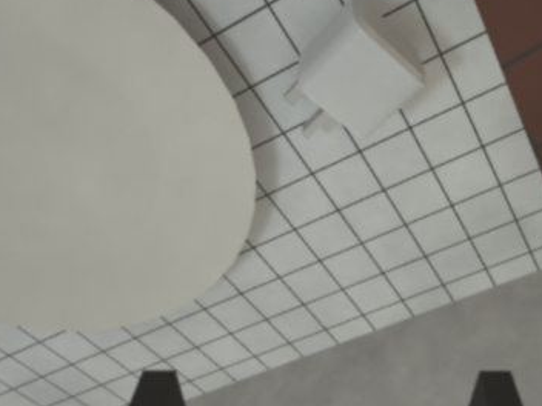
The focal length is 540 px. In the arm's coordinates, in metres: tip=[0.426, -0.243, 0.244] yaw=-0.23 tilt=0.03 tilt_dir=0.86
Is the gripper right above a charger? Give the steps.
Charger: pixel (356, 71)
Going straight down, the gripper lands at: (328, 85)
Offset right in the picture ≈ 0.012 m
Offset up in the picture ≈ 0.006 m
Picture right, in the arm's axes = (cos(yaw), sin(yaw)) = (cos(-0.23), sin(-0.23)) = (0.974, -0.228)
Picture up, in the arm's axes = (-sin(yaw), cos(yaw)) = (0.228, 0.974)
Move = offset right × picture right + offset up × picture up = 0.012 × (0.974, -0.228) + 0.006 × (0.228, 0.974) = (0.013, 0.003) m
Target = tip + move = (0.426, -0.243) + (0.013, 0.003) = (0.439, -0.240) m
Length of the move = √(0.013² + 0.003²) = 0.013 m
Lined up (within 0.02 m)? 0.013 < 0.02, so yes
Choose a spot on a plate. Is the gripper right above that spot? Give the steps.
Plate: pixel (85, 140)
Going straight down, the gripper lands at: (328, 85)
Offset right in the picture ≈ -0.122 m
Offset up in the picture ≈ -0.049 m
Picture right, in the arm's axes = (cos(yaw), sin(yaw)) = (cos(-0.23), sin(-0.23)) = (0.974, -0.228)
Picture up, in the arm's axes = (-sin(yaw), cos(yaw)) = (0.228, 0.974)
Move = offset right × picture right + offset up × picture up = -0.122 × (0.974, -0.228) + (-0.049) × (0.228, 0.974) = (-0.130, -0.020) m
Target = tip + move = (0.426, -0.243) + (-0.130, -0.020) = (0.296, -0.263) m
Length of the move = √((-0.130)² + (-0.020)²) = 0.132 m
Lined up (within 0.02 m)? 0.132 ≥ 0.02, so no
